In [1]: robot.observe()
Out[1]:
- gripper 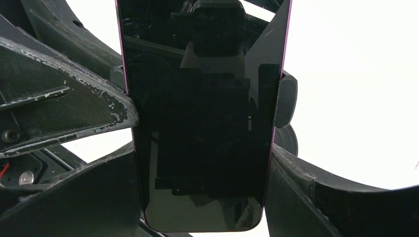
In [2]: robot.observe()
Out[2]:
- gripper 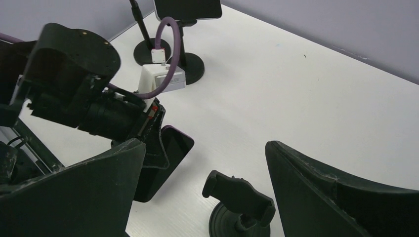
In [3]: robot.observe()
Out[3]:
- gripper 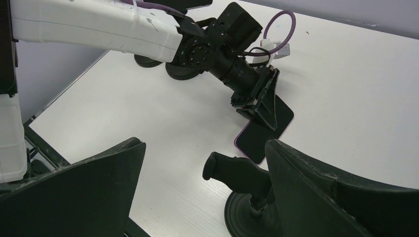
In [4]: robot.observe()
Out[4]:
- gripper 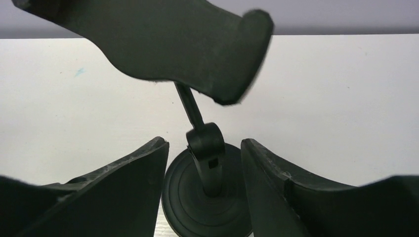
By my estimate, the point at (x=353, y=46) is 33.9cm from the camera.
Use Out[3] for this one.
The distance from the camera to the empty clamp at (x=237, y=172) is 21.7cm.
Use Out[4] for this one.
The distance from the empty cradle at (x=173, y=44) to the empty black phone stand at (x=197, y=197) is 18.8cm.
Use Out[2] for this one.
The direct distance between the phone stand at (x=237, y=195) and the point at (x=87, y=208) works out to 17.4cm.
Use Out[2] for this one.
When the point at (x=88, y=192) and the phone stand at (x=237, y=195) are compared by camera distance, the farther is the phone stand at (x=237, y=195).
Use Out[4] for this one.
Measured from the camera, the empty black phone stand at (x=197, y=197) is 22.1cm away.
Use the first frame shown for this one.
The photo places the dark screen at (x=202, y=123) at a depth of 9.7cm.
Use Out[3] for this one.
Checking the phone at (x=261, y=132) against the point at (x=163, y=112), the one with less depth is the phone at (x=261, y=132).
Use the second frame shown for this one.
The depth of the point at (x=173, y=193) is 43.3cm.
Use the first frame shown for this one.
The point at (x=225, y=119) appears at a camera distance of 9.6cm.
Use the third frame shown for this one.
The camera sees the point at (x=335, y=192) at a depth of 7.0cm.
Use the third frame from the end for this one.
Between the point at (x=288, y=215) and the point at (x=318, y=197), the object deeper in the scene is the point at (x=288, y=215).
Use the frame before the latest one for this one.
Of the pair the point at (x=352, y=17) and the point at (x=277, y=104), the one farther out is the point at (x=352, y=17).
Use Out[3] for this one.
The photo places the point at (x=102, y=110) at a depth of 57.0cm.
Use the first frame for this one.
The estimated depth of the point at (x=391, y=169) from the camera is 25.1cm.
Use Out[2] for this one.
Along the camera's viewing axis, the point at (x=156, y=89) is 26.6cm out.
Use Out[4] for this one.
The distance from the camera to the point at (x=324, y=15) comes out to 33.7cm.
